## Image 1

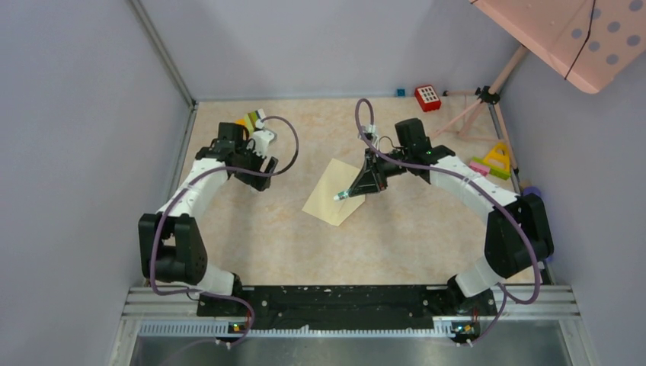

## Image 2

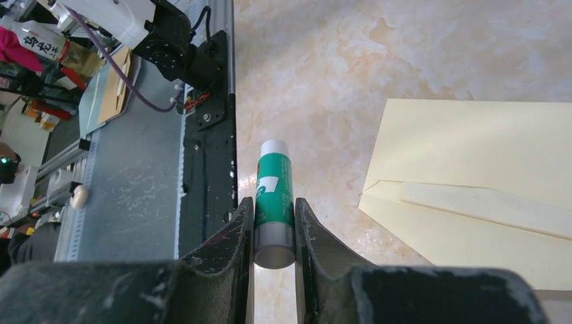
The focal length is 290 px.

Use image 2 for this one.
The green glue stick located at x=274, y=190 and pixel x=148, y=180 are 489 mm apart.
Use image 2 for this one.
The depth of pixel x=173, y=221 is 480 mm.
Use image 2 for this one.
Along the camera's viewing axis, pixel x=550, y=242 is 220 mm out.
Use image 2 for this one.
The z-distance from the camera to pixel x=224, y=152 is 461 mm.
